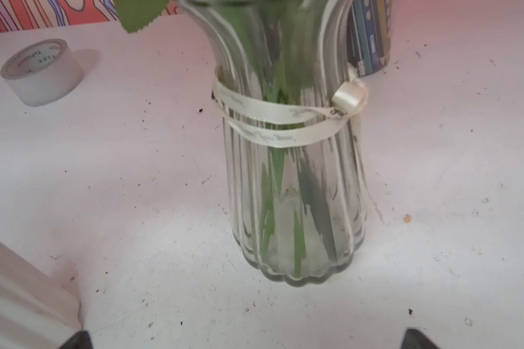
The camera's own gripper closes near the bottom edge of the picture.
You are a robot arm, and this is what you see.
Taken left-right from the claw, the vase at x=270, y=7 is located 0.6 cm right.
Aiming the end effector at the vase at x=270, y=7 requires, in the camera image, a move up.
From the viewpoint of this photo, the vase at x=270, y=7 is 11.4 cm away.
